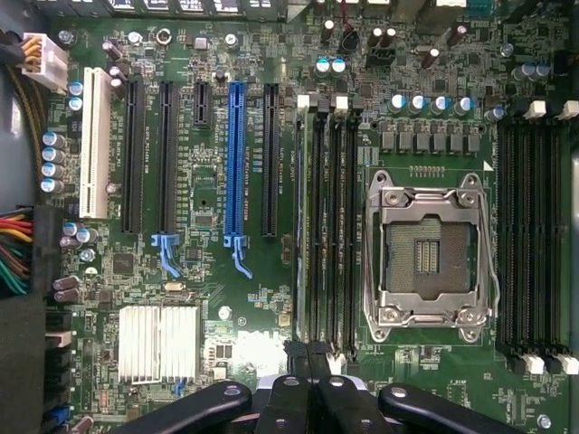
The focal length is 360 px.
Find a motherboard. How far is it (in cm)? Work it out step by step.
Location: (340, 176)
Endpoints: (65, 216), (570, 216)
Apparent size = 570 - 65 = 505 px
Real size ≈ 31.0 cm
Depth = focal length · real size / apparent size = 360 · 31.0 / 505 = 22.1 cm
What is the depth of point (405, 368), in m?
0.216
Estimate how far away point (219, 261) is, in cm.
21.6
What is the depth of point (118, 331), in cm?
21.3
